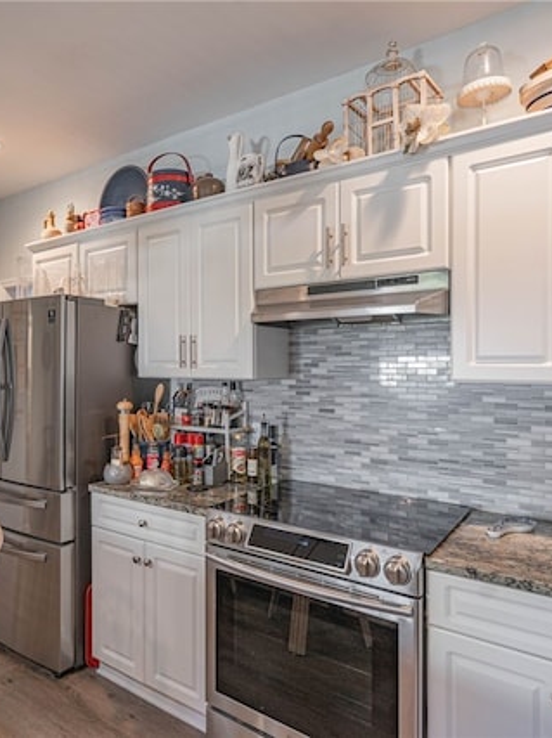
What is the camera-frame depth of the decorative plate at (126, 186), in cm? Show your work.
Edges: (102, 190), (147, 190)
Physical span across the view ≈ 27.1 cm
Apparent span = 147 - 102 = 45 px
Focal length ≈ 540 px
Depth = focal length * physical span / apparent span = 540 * 27.1 / 45 = 325.2 cm
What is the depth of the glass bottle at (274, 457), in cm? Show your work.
Edges: (274, 423), (274, 500)
Physical span across the view ≈ 36.2 cm
Apparent span = 500 - 423 = 77 px
Depth = focal length * physical span / apparent span = 540 * 36.2 / 77 = 253.9 cm
